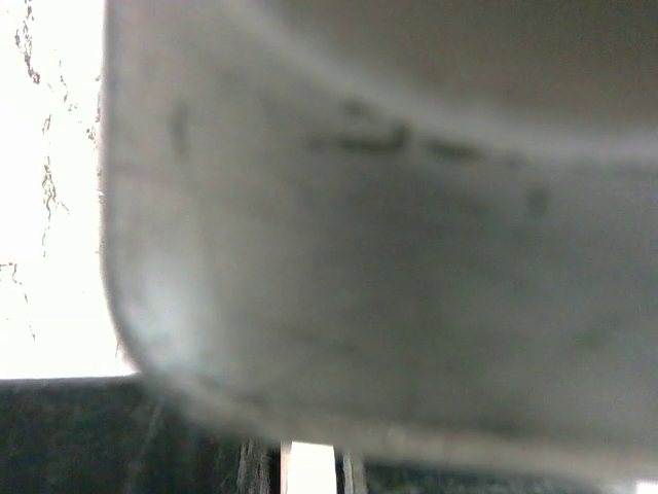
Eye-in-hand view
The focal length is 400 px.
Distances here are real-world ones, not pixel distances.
The segment joining point x=73, y=139 and point x=87, y=42 has a length of 0.035 m.
The distance from the camera to point x=10, y=286 is 0.130 m.
Relative to the camera, point x=87, y=42 sits at a depth of 0.142 m.
The distance between the lens and point x=61, y=138 is 0.138 m.
The z-distance from the camera to point x=10, y=290 is 0.130 m.
The camera sees point x=37, y=324 at a depth of 0.135 m.
